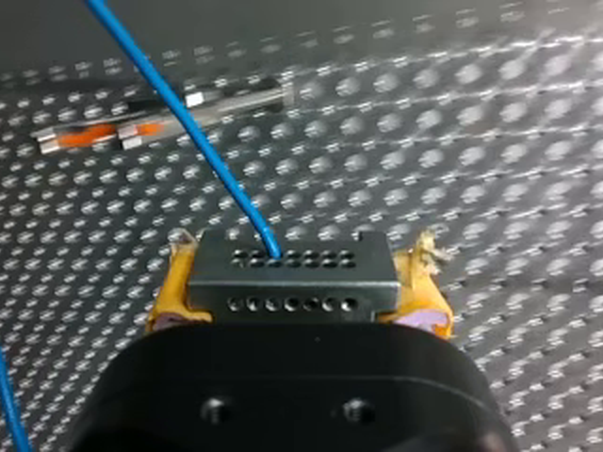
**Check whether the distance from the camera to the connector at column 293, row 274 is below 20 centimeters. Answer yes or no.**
yes

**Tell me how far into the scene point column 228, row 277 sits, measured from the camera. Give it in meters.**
around 0.115 meters

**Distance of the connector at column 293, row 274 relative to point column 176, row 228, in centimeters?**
around 25.2 centimeters

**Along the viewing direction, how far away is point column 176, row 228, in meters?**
around 0.356 meters

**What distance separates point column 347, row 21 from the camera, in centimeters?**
around 28.8 centimeters

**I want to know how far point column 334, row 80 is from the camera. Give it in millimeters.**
around 298 millimeters

